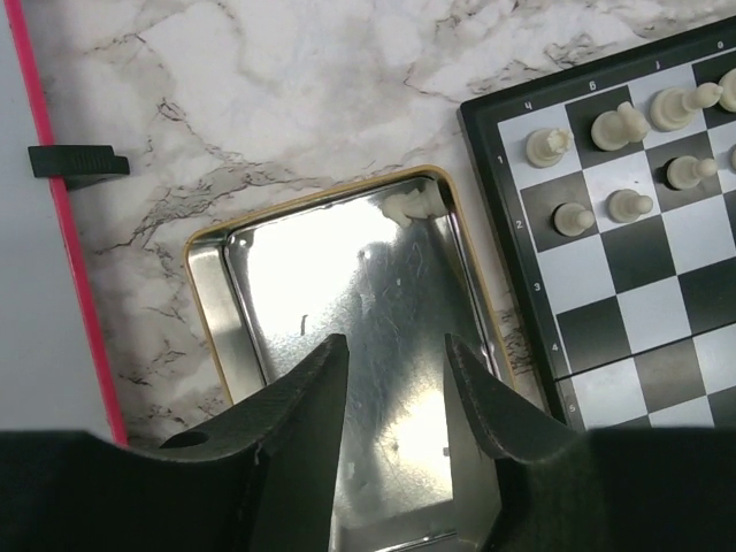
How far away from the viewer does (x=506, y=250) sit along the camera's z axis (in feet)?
0.776

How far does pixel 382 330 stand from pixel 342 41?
0.475ft

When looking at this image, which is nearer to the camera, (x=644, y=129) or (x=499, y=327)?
(x=644, y=129)

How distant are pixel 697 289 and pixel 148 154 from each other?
11.05 inches

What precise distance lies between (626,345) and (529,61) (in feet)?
0.491

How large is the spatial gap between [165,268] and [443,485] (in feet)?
0.607

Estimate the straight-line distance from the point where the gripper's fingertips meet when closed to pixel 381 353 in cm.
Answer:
11.3

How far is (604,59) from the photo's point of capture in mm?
224

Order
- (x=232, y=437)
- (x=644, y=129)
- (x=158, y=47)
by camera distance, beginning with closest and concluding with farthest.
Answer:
1. (x=232, y=437)
2. (x=644, y=129)
3. (x=158, y=47)

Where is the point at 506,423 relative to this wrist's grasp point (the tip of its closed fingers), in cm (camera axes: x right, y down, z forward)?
(1.4, 0.4, -7.0)

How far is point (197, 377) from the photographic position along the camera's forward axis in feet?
0.884

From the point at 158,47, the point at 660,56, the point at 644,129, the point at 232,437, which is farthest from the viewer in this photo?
the point at 158,47

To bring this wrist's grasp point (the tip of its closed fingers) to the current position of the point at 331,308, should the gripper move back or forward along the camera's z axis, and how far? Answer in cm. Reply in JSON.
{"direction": "forward", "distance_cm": 11.0}

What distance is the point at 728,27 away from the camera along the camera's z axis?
217mm

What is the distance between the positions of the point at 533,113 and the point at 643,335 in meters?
0.122

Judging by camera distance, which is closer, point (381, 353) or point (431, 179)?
point (431, 179)

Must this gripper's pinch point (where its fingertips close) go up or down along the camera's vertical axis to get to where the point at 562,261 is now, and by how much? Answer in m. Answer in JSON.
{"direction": "up", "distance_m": 0.028}

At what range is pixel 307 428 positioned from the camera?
8.7 centimetres

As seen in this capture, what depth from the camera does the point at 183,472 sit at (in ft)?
0.148

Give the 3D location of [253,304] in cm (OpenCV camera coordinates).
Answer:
(-5.7, 1.4, 26.0)

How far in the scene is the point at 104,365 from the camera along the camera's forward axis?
0.804 feet

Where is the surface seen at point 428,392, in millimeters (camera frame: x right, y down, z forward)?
(32, 61, 260)

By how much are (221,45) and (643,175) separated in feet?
0.702

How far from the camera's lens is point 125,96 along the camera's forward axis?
257 mm

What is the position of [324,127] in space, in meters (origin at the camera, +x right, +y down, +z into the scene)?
(-0.021, -0.074, 0.252)

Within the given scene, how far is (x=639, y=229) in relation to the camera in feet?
0.753

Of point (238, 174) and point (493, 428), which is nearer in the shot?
point (493, 428)
